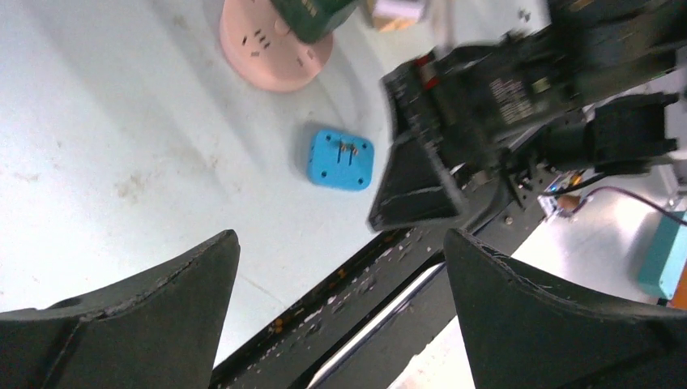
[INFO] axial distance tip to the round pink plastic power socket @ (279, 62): 20.4 cm.
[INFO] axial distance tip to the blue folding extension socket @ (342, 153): 16.8 cm.
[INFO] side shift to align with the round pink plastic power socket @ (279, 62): Left by 5.5 cm.
